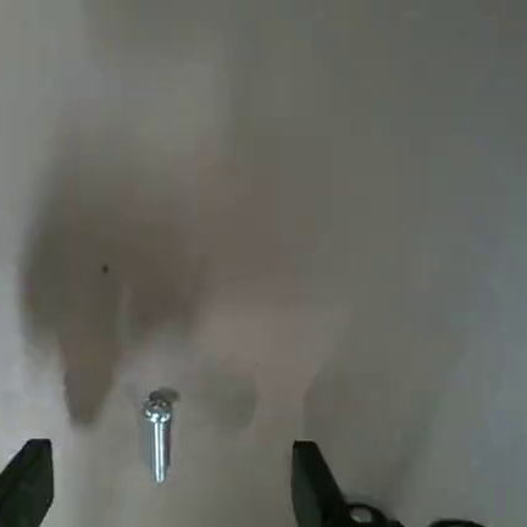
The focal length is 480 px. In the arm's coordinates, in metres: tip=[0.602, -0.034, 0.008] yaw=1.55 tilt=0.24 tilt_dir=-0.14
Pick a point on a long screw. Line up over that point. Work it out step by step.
Long screw: at (159, 433)
Where the gripper would land: (177, 435)
Gap right in the image ≈ -0.005 m
Gap up in the image ≈ 0.005 m
Image right, in the arm's axes = (cos(yaw), sin(yaw)) = (cos(1.55), sin(1.55)) = (0.021, 1.000)
Image up, in the arm's axes = (-sin(yaw), cos(yaw)) = (-1.000, 0.021)
Move = gap right · image right + gap up · image up = -0.005 · (0.021, 1.000) + 0.005 · (-1.000, 0.021) = (-0.005, -0.005) m
Goal = tip + move = (0.602, -0.034) + (-0.005, -0.005) = (0.597, -0.039) m
Distance to move = √((-0.005)² + (-0.005)²) = 0.007 m
Lined up already (within 0.02 m)? 0.007 < 0.02, so yes
